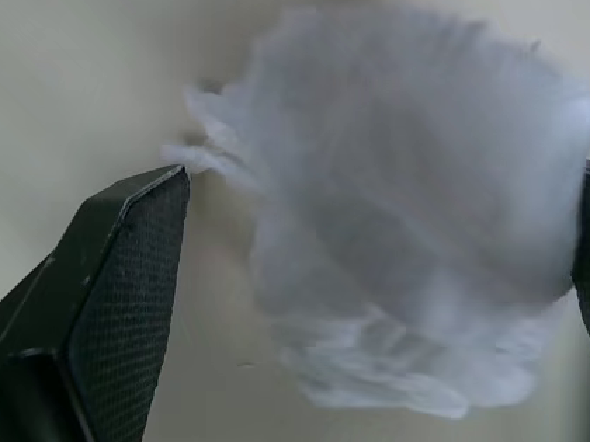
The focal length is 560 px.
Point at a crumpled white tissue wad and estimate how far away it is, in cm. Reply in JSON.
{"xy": [408, 229], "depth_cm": 8.0}
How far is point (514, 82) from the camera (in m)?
0.08
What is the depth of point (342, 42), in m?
0.09
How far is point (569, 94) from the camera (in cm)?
8.5
